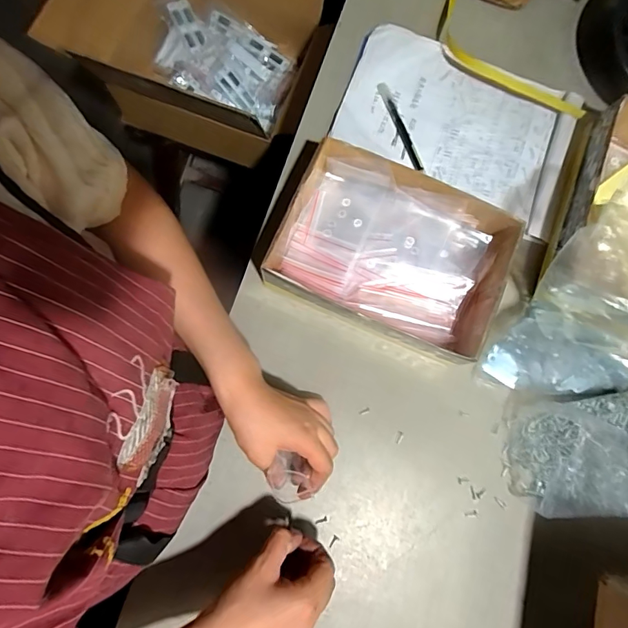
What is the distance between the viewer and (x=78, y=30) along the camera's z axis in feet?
2.658

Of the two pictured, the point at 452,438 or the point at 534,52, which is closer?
the point at 452,438

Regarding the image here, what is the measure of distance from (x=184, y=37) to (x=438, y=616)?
97.3cm

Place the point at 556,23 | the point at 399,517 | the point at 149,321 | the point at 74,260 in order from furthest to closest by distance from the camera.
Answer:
the point at 556,23 > the point at 399,517 > the point at 149,321 > the point at 74,260

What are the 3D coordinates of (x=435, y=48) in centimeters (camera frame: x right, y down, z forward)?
(16.3, -35.5, 59.5)

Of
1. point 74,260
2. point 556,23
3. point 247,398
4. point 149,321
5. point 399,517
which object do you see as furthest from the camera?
point 556,23

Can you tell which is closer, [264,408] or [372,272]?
[264,408]

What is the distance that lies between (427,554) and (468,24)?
2.372 ft

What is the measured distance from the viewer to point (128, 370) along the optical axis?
283 millimetres

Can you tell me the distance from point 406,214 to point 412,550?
1.250ft

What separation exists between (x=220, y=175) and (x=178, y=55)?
42.3cm

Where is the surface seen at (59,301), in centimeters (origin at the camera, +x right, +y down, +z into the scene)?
(-13.6, -0.7, 24.0)

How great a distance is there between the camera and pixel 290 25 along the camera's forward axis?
0.799 m

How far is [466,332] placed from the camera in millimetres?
522

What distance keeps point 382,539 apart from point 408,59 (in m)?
0.598

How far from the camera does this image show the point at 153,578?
1.553 ft

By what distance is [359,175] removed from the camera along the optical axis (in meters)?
0.532

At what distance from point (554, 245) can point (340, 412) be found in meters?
0.328

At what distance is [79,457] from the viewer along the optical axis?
0.780ft

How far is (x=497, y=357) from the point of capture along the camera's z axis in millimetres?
537

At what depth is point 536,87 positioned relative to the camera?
1.893ft

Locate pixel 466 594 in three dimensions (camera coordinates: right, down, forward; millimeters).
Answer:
(167, 307, 496)

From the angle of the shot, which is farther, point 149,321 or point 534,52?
point 534,52
